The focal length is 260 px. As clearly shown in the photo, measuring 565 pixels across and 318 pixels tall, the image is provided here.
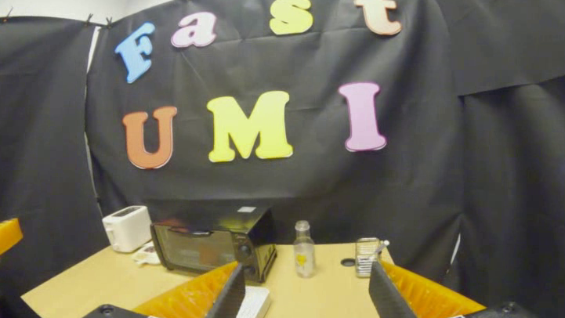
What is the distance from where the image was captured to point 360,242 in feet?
2.305

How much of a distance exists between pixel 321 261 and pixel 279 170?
0.447 m

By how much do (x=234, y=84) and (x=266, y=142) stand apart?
12.75 inches

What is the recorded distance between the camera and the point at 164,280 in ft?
2.102

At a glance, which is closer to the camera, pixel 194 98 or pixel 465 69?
pixel 465 69

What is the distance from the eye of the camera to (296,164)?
0.995m

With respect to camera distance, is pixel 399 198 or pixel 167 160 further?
pixel 167 160

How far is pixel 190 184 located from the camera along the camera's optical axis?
1.068 meters

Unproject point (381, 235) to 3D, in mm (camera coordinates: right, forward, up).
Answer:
(422, 957, -371)

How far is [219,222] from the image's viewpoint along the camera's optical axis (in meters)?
0.695

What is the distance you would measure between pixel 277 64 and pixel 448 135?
0.815m

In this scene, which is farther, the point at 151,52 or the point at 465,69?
the point at 151,52

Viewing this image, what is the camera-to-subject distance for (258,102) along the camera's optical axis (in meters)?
1.022

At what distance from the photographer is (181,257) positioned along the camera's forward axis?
2.232 ft

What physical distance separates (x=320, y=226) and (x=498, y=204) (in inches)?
28.82

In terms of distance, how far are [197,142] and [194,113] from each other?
0.490ft

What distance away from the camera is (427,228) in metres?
0.920

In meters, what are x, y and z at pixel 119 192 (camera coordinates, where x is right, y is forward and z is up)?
(-0.868, 1.097, -0.184)

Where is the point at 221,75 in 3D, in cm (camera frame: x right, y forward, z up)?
(-27.7, 103.2, 42.5)

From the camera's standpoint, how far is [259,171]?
1022mm

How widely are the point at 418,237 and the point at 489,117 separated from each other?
0.660 m
